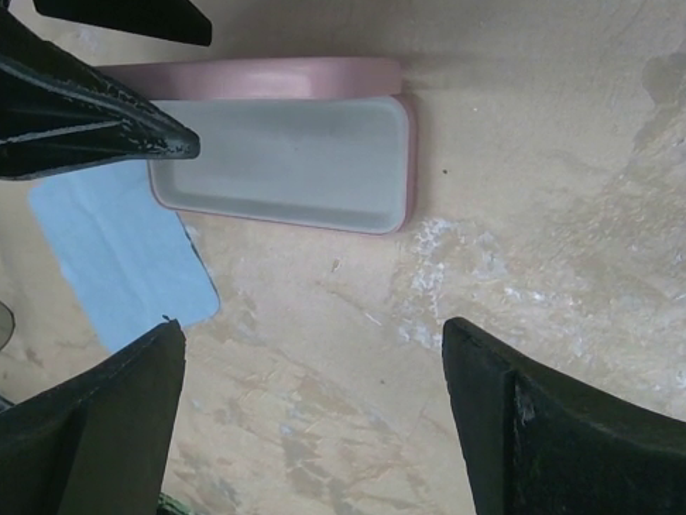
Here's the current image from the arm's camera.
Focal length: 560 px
the spot at x=429, y=302 minus the spot at x=497, y=114 depth ... 0.04 m
the spot at x=105, y=140 depth value ... 0.21 m
d(the spot at x=376, y=425, the spot at x=105, y=140) ... 0.22 m
